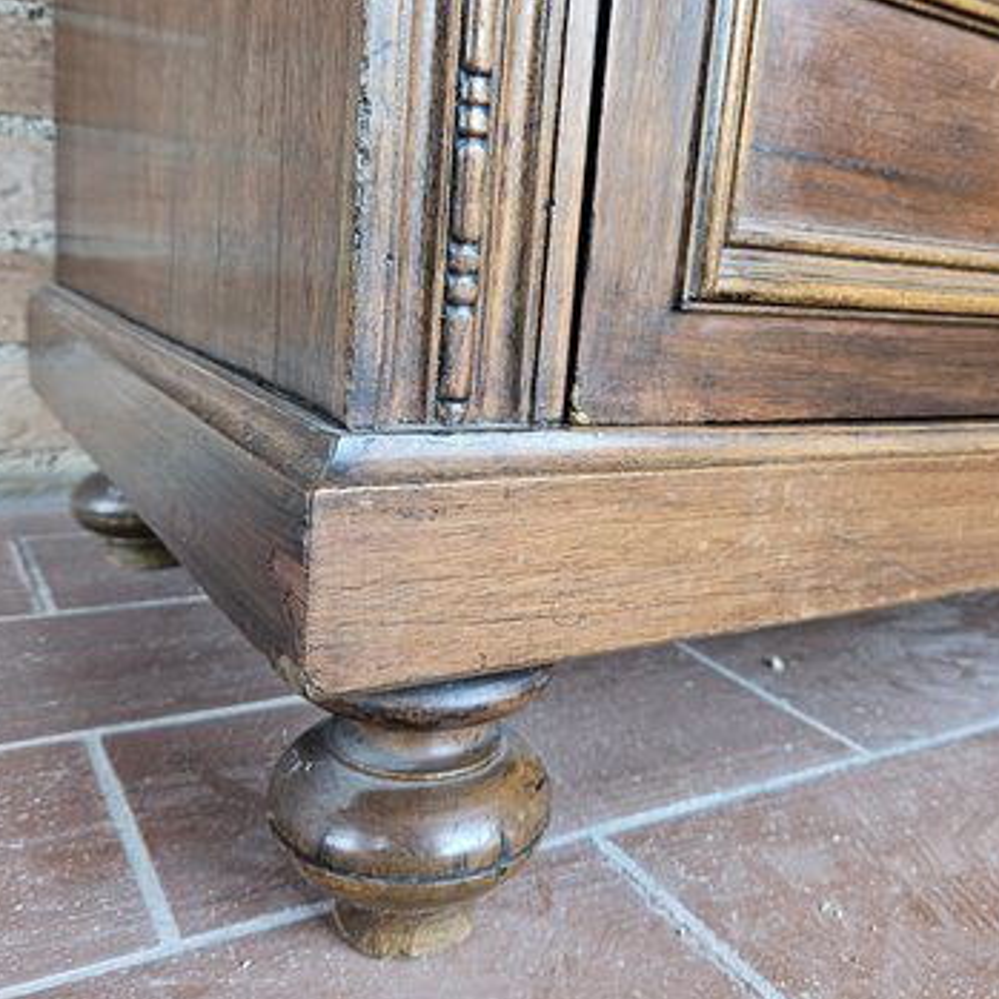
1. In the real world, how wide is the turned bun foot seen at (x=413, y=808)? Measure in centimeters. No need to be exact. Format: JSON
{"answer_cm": 11}
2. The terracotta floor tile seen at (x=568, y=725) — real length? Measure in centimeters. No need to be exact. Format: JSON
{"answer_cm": 33}
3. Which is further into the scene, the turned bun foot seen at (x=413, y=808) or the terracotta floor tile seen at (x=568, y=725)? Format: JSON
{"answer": "terracotta floor tile"}
